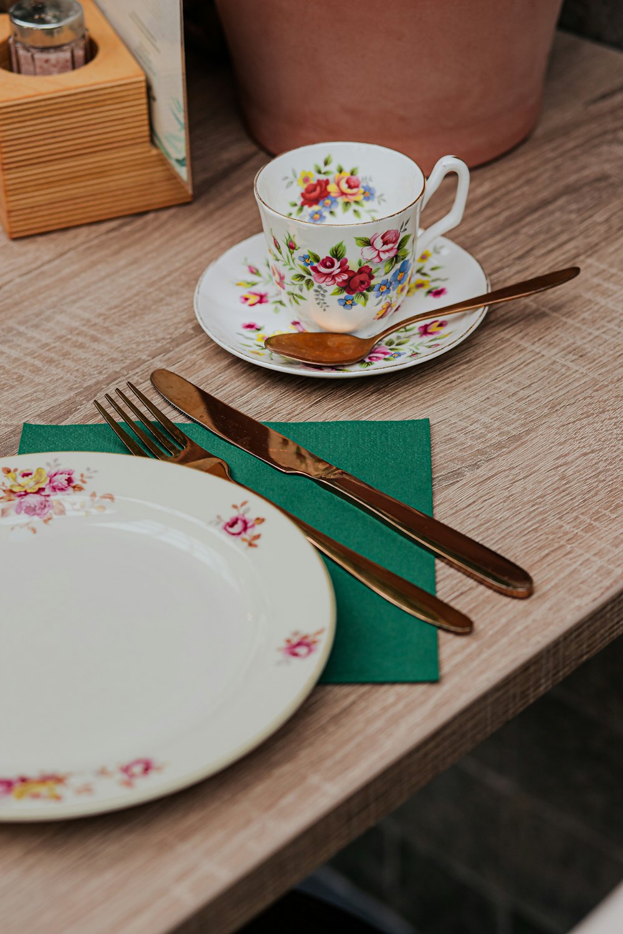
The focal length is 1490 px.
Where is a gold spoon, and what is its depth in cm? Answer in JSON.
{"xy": [362, 347], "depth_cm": 68.1}
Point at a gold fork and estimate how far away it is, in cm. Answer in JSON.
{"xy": [323, 543], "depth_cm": 59.3}
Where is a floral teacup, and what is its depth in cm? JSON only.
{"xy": [349, 227], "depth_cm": 65.3}
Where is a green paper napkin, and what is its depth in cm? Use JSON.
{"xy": [367, 459], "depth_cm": 63.7}
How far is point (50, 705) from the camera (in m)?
0.533
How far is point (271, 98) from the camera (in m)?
0.821
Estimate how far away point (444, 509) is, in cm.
61.7
